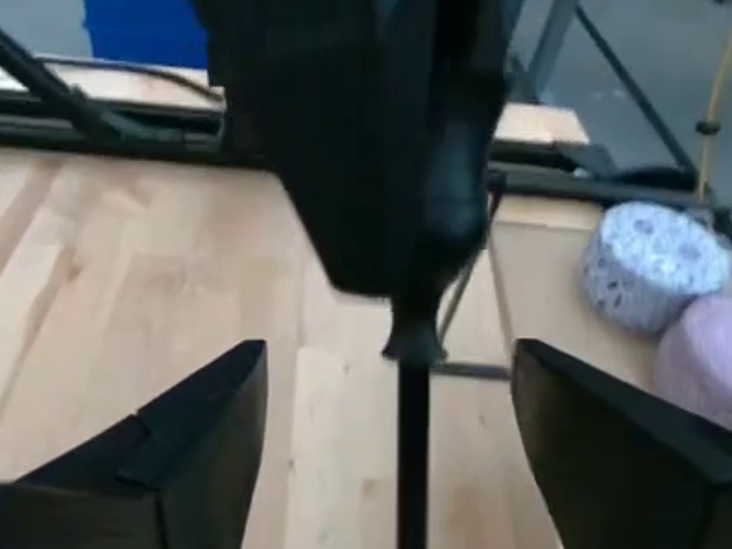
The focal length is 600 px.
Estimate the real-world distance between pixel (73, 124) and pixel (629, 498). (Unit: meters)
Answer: Close to 0.593 m.
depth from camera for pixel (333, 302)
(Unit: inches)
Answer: That's 19.0 in.
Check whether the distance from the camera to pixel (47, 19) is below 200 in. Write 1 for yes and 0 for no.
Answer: 1
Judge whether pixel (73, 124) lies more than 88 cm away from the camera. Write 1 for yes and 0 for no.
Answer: 0
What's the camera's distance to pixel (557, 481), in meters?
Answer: Looks like 0.091 m.
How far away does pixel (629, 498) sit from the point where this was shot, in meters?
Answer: About 0.073 m from the camera.
